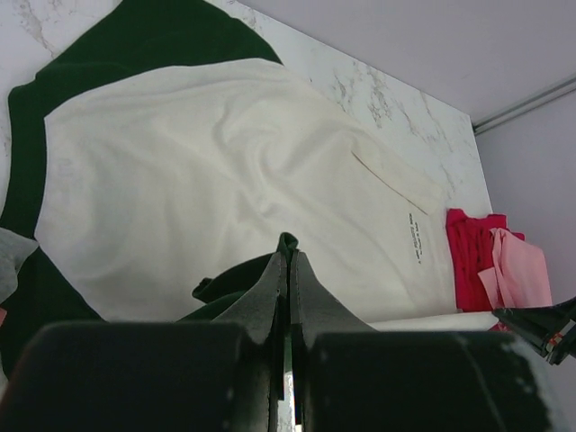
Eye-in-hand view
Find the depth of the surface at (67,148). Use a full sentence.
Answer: The z-distance from the camera to the surface at (67,148) is 33.3 cm.
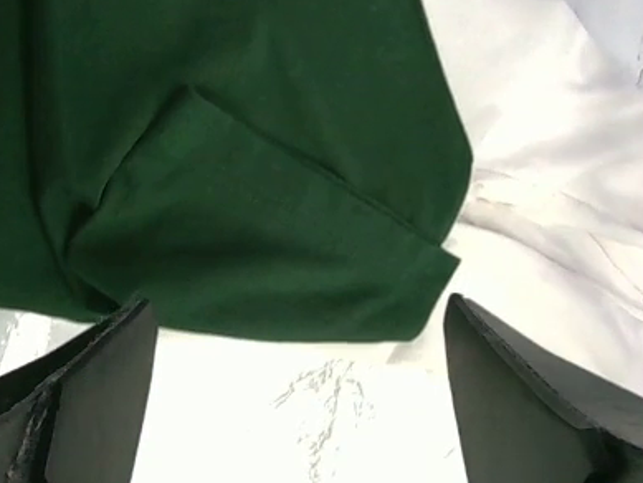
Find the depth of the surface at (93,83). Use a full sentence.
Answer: The z-distance from the camera to the surface at (93,83) is 21.3 cm.
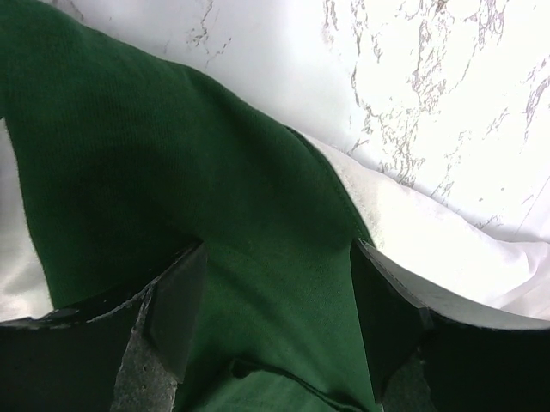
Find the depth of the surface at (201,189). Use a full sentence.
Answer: The z-distance from the camera to the surface at (201,189) is 12.4 cm.
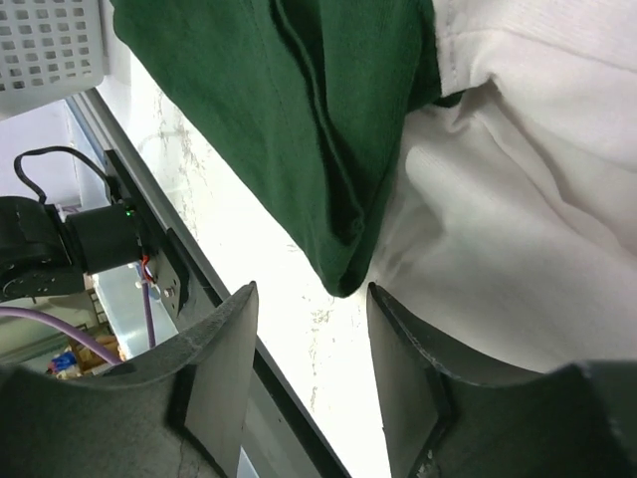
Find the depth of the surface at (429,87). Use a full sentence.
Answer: The z-distance from the camera to the surface at (429,87) is 9.8 cm.
